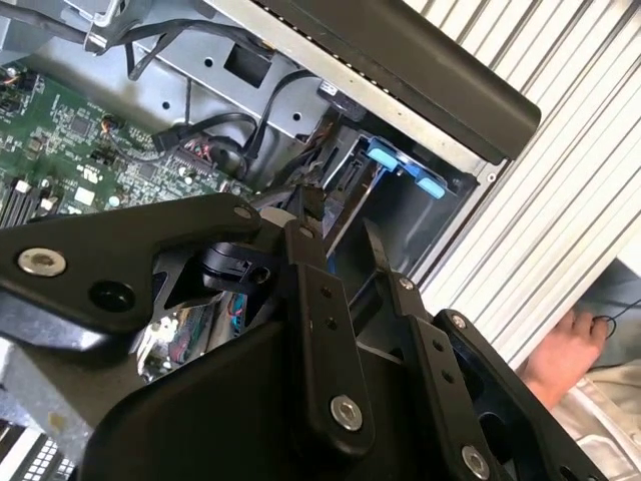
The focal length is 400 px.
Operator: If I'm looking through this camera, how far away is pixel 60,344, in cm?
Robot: 6.1 cm
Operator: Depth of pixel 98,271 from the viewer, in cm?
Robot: 6.8 cm
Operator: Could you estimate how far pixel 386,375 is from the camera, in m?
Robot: 0.087 m
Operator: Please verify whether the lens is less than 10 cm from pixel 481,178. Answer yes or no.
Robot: No
